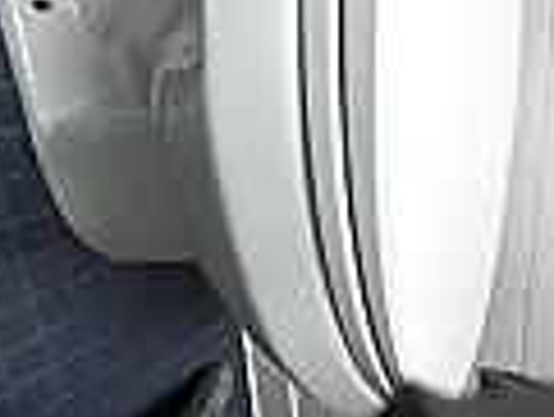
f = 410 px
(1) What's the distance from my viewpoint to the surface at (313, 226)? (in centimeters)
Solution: 24.1
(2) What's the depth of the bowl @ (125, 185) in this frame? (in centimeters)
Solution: 46.2
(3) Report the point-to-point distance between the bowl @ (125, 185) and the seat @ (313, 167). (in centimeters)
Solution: 30.4
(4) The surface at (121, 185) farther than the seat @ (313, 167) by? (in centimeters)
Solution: 24.0
